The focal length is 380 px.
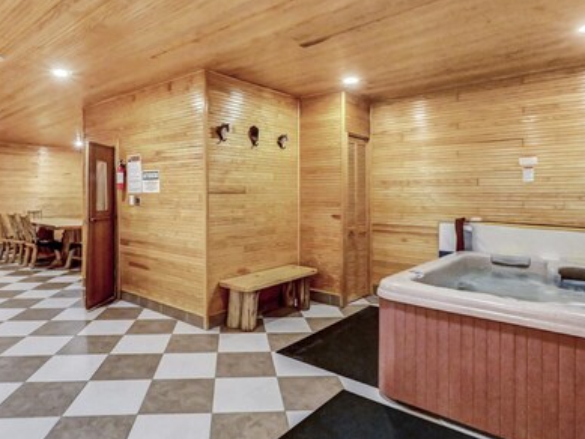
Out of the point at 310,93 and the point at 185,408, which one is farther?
the point at 310,93

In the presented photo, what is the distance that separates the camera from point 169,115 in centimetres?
365

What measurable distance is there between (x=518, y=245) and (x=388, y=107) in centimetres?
199

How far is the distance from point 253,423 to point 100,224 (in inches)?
115

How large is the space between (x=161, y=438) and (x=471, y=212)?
3.56m

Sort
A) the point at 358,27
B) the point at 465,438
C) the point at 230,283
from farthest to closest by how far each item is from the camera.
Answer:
the point at 230,283 → the point at 358,27 → the point at 465,438

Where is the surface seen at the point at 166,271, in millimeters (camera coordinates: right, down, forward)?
(-1311, 521, 3818)

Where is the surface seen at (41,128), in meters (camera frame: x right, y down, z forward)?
(-4.44, -1.61, 6.20)

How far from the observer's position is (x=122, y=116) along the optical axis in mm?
4115

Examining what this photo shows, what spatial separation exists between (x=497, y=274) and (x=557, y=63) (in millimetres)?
1907

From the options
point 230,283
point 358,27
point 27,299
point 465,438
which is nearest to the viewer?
point 465,438

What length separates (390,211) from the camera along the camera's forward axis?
468 cm

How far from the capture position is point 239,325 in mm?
3544

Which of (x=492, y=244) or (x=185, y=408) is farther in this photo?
(x=492, y=244)

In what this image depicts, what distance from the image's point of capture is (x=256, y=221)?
156 inches

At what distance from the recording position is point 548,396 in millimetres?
2018

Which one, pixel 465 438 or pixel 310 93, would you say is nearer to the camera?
pixel 465 438

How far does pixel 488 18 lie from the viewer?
2.55m

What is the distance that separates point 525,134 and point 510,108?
29cm

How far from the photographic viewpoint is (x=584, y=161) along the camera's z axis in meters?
3.64

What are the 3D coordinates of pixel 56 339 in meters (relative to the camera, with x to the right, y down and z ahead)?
(-2.04, 1.02, 3.14)

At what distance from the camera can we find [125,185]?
4.15 metres

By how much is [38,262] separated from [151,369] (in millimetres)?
5088
